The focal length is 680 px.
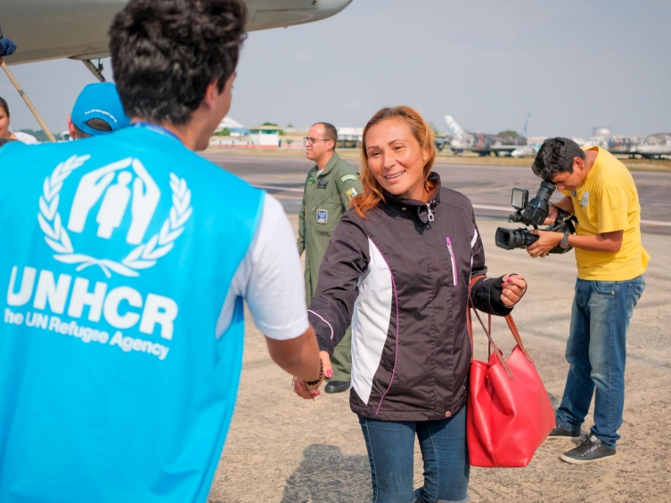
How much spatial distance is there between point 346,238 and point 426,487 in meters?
1.06

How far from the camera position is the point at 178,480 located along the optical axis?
1.29 meters

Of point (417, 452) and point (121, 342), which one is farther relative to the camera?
point (417, 452)

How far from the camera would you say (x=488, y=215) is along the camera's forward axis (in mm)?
16954

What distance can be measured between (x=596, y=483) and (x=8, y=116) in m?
4.83

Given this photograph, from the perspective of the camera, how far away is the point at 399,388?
255cm

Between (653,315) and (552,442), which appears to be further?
(653,315)

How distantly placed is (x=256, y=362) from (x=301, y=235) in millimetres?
1280

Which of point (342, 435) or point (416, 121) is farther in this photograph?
point (342, 435)

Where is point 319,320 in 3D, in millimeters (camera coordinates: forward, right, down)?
(2297, -54, 231)

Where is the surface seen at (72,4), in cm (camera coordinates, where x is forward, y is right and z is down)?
(1055, -409, -384)

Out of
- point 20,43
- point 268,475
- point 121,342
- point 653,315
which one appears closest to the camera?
point 121,342

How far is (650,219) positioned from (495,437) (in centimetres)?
1631

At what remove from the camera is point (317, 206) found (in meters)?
5.81

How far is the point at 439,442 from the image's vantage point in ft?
8.81

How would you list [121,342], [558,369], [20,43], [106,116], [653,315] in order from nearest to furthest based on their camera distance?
[121,342] → [106,116] → [558,369] → [653,315] → [20,43]

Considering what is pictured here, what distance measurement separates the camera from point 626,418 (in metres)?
4.91

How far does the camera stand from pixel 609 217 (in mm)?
4059

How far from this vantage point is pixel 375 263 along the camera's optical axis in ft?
8.44

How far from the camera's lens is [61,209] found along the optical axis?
1266 mm

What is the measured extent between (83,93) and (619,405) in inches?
140

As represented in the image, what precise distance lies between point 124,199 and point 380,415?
1573 millimetres

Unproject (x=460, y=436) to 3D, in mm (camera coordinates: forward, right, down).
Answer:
(2710, 494, 734)
